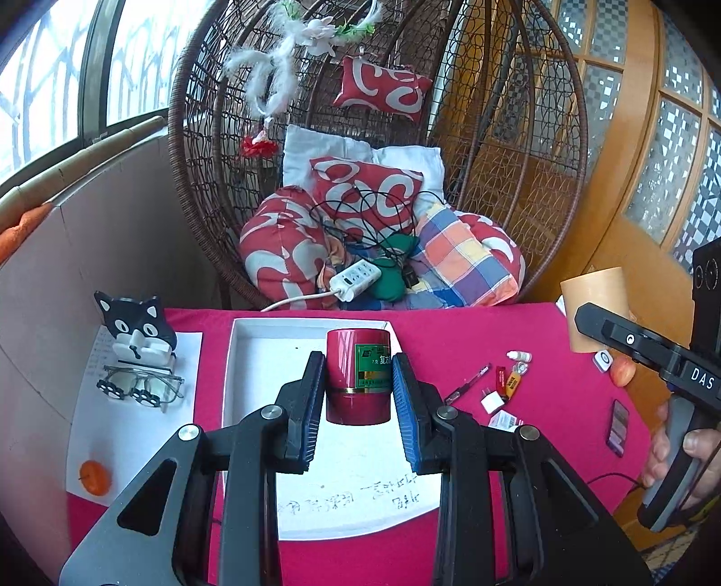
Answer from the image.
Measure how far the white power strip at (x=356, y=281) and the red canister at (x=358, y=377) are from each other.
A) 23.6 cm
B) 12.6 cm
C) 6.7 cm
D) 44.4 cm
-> D)
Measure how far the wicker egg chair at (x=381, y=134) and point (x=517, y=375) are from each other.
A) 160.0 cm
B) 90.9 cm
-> B)
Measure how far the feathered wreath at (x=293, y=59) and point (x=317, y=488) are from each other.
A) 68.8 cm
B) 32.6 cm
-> A)
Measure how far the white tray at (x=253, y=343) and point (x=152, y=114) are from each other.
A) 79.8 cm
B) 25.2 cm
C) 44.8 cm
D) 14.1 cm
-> A)
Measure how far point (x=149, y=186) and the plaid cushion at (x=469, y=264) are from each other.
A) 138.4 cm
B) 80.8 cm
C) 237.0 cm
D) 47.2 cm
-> B)
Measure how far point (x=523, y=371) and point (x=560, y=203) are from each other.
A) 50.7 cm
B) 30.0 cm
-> A)
